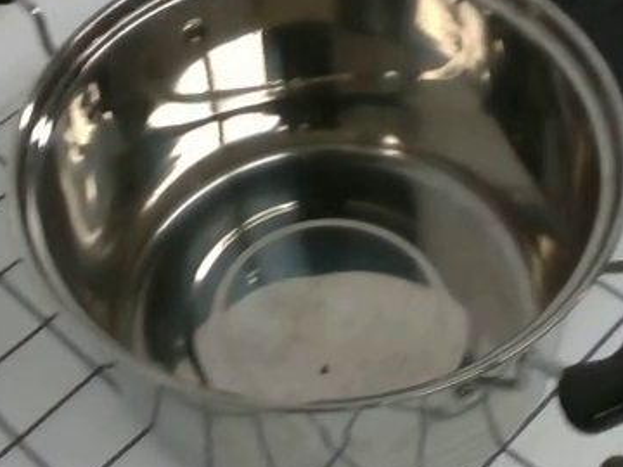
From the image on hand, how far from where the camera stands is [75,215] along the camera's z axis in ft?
1.492

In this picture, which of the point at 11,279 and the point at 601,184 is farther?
the point at 11,279

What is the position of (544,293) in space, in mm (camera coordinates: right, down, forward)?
(103, 27, 470)

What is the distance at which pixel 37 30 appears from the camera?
58.6 cm

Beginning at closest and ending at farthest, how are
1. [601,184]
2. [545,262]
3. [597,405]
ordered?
[597,405]
[601,184]
[545,262]

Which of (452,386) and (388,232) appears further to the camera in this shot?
(388,232)

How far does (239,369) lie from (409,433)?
139mm

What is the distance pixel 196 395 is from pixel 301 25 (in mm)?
216

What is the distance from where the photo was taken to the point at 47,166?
1.424 feet

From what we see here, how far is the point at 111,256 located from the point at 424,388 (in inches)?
7.79

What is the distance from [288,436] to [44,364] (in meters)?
0.193

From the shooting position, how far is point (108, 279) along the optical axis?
479 millimetres

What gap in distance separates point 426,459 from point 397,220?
15.6cm

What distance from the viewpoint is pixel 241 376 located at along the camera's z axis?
493mm

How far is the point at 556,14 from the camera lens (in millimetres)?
432

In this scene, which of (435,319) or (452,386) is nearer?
(452,386)

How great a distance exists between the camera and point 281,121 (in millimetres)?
532

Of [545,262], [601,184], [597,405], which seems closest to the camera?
[597,405]

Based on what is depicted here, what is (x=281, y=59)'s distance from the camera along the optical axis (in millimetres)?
508

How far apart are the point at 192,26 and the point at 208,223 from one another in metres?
0.103

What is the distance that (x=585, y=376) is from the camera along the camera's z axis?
1.047ft

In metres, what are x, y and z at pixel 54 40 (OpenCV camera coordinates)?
(-0.153, -0.115, 0.623)

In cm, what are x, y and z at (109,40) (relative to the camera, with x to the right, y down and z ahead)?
(-9.0, -8.7, 46.9)
